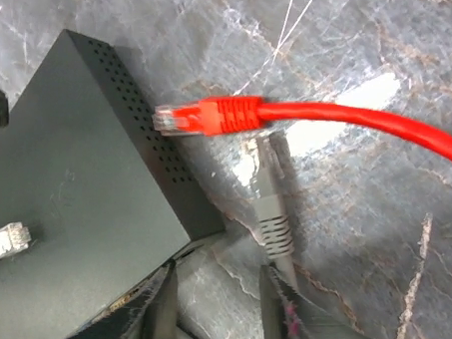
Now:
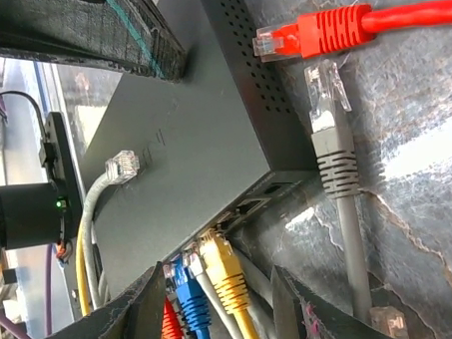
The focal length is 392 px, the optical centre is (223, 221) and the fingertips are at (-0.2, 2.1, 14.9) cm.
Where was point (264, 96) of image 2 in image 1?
[168, 168]
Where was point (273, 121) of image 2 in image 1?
[181, 190]
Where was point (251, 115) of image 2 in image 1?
[162, 186]
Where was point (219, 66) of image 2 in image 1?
[120, 141]
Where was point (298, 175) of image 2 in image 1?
[212, 238]
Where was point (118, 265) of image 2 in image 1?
out of view
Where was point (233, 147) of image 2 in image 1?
[147, 216]
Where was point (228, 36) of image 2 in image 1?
[125, 111]
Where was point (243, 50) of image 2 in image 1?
[142, 125]
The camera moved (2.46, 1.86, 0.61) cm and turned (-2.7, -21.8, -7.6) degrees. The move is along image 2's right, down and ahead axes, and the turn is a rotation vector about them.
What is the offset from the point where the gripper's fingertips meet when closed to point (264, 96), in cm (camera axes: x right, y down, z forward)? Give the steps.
In image 1: (168, 168)
Lens distortion: small
With the camera's turn undone = (168, 168) rotated by (2.7, 21.8, 7.6) degrees = (328, 151)
Parallax in x = 328 - 264 = 64 px
Pixels from centre = 328 - 223 = 105 px
Depth = (focal length * move right - pixels from centre * move ahead) / parallax = (392 * 2.46 - 105 * 0.61) / 64 = (964.32 - 64.05) / 64 = 900.27 / 64 = 14.1 cm
Right of the camera = (x - centre x) * depth / focal length = (264 - 223) * 14.1 / 392 = 1.5 cm
Down from the camera = (y - centre y) * depth / focal length = (96 - 221) * 14.1 / 392 = -4.5 cm
Offset = (right, down, depth) - fingertips = (1.5, -4.5, 14.1) - (-0.2, 2.1, 14.9) = (1.7, -6.6, -0.8) cm
Between the fingers? no
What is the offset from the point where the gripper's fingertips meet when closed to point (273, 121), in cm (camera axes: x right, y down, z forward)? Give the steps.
In image 1: (181, 190)
Lens distortion: small
With the camera's turn undone = (181, 190) rotated by (2.7, 21.8, 7.6) degrees = (339, 174)
Parallax in x = 339 - 273 = 66 px
Pixels from centre = 339 - 223 = 116 px
Depth = (focal length * move right - pixels from centre * move ahead) / parallax = (392 * 2.46 - 116 * 0.61) / 66 = (964.32 - 70.76) / 66 = 893.56 / 66 = 13.5 cm
Right of the camera = (x - centre x) * depth / focal length = (273 - 223) * 13.5 / 392 = 1.7 cm
Down from the camera = (y - centre y) * depth / focal length = (121 - 221) * 13.5 / 392 = -3.4 cm
Offset = (right, down, depth) - fingertips = (1.7, -3.4, 13.5) - (-0.2, 2.1, 14.9) = (1.9, -5.5, -1.4) cm
Between the fingers? no
